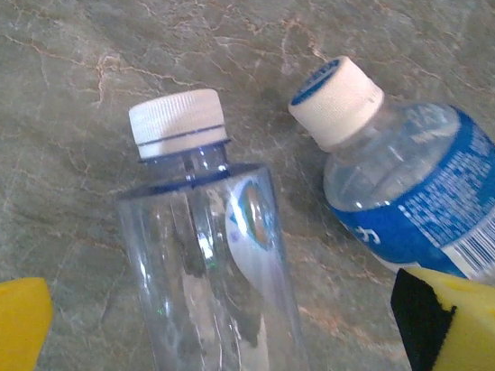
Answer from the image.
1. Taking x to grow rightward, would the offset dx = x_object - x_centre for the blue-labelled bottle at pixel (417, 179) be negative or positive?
positive
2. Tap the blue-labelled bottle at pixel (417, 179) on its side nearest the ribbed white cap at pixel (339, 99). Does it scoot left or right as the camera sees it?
right
